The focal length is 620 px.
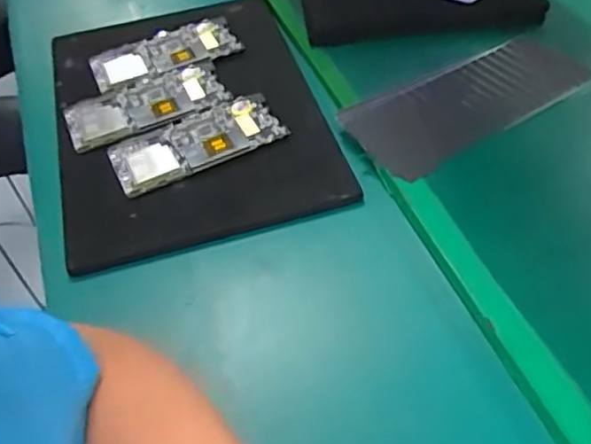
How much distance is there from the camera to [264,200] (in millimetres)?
518

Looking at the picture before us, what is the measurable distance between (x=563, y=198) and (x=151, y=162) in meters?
0.341

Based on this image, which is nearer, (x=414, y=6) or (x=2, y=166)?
(x=414, y=6)

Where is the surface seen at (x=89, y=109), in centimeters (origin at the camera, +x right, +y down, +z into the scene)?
(-19.4, -10.6, 57.9)

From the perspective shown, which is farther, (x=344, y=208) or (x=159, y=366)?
(x=344, y=208)

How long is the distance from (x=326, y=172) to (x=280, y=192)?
44 mm

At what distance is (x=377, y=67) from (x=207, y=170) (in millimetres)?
232

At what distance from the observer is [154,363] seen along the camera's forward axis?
1.155ft

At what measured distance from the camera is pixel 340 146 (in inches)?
22.06

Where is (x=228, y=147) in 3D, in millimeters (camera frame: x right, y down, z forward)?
(-58, -64, 535)

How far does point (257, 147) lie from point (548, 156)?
0.806 ft

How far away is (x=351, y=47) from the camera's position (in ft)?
2.107

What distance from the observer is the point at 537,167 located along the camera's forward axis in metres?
0.506

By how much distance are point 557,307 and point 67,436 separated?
35.4 centimetres

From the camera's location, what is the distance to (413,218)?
1.641ft

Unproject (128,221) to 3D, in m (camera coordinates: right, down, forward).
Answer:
(-0.136, -0.001, 0.503)

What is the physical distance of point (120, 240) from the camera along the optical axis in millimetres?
492

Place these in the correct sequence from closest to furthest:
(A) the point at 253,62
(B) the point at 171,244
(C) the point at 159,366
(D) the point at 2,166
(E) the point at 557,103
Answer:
(C) the point at 159,366 < (B) the point at 171,244 < (E) the point at 557,103 < (A) the point at 253,62 < (D) the point at 2,166

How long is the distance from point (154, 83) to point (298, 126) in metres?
0.151

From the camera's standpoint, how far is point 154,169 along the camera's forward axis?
52.8 cm

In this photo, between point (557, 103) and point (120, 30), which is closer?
point (557, 103)

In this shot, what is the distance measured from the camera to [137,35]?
65.4 centimetres

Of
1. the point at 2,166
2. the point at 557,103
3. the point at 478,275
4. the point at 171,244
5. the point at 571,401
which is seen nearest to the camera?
the point at 571,401
